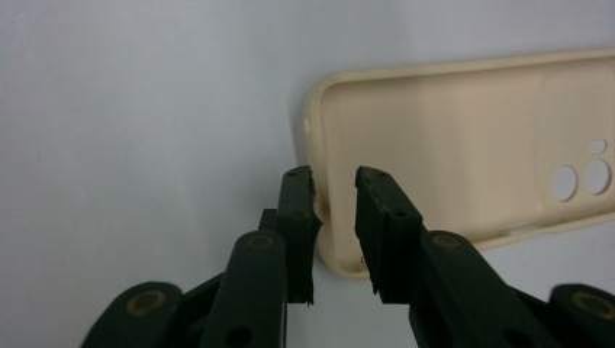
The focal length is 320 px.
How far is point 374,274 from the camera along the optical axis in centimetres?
7.9

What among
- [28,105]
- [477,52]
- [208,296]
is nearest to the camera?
[208,296]

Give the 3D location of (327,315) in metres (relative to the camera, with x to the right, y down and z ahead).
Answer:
(0.008, 0.060, 0.132)

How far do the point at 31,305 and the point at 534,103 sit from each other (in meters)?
0.215

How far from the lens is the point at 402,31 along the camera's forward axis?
125 mm

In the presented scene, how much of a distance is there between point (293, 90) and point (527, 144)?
4.41 inches

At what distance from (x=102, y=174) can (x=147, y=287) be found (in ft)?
0.213

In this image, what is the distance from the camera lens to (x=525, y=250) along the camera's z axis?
15.3 centimetres

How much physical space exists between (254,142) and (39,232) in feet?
0.253

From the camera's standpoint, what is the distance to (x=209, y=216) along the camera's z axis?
0.381 ft

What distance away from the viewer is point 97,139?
0.105 metres

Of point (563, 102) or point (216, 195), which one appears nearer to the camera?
point (216, 195)

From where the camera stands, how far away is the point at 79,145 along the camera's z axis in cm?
10.4

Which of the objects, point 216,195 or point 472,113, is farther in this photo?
point 472,113

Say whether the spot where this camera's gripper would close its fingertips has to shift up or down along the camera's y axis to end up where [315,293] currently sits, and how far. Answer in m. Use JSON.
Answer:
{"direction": "down", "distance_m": 0.043}

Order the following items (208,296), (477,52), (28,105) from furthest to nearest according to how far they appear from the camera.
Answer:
(477,52)
(28,105)
(208,296)

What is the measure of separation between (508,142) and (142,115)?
0.499 feet

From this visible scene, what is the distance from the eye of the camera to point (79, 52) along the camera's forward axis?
100 mm

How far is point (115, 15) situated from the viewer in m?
0.102

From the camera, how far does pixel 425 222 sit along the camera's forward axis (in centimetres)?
13.8

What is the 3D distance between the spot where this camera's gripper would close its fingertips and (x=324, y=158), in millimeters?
16

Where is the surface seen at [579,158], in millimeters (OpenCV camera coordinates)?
(134, -7, 154)

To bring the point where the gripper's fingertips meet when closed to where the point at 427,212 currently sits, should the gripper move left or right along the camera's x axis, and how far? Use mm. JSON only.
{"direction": "right", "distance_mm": 44}

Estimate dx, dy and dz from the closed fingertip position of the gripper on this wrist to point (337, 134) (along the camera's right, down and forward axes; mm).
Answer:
(3, -22, 11)

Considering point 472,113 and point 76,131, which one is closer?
point 76,131

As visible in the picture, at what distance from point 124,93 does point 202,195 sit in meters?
0.043

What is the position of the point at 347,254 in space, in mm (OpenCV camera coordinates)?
(17, 34, 131)
